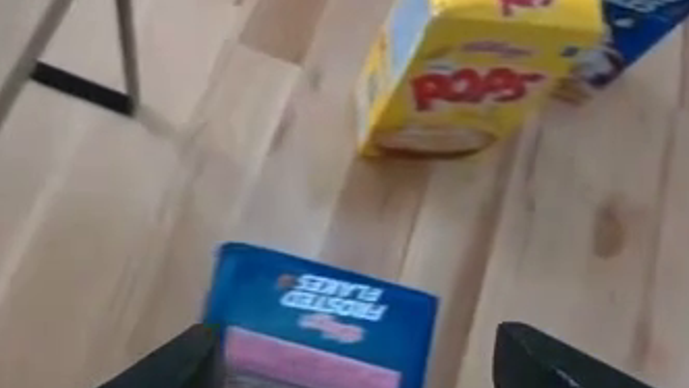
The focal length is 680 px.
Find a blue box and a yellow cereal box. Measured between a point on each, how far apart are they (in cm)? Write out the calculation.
Blue box: pixel (328, 328), depth ~ 20.7 cm
Yellow cereal box: pixel (494, 21), depth ~ 26.1 cm
Difference in the image plane ~ 13.0 cm
Depth difference = 26.1 - 20.7 = 5.4 cm
Distance = sqrt(difference in the image plane**2 + depth difference**2) = sqrt(13.0**2 + 5.4**2) = 14.1 cm
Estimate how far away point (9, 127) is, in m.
0.338
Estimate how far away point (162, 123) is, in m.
0.354
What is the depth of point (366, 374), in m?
0.206
